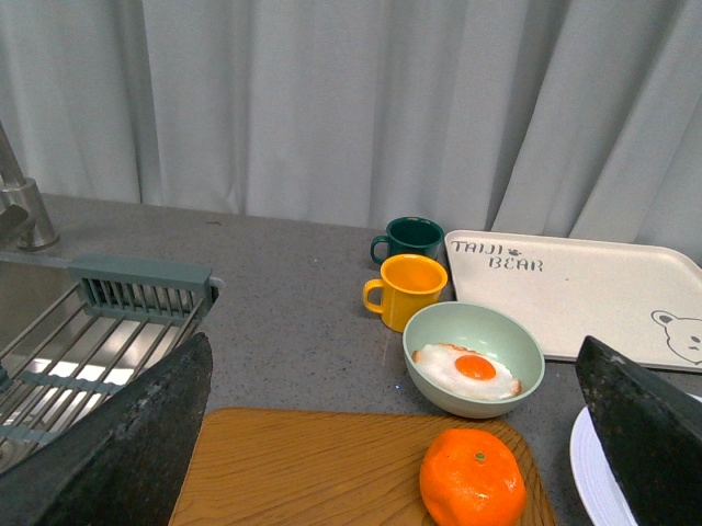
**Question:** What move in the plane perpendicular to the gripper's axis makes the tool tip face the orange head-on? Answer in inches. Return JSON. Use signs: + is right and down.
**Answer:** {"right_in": 2.9, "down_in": 8.1}

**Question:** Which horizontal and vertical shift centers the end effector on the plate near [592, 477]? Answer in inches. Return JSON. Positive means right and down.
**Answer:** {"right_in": 7.2, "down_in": 9.8}

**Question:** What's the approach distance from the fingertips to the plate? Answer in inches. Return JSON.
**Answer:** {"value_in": 5.4}

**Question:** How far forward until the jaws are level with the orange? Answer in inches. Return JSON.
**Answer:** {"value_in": 4.2}

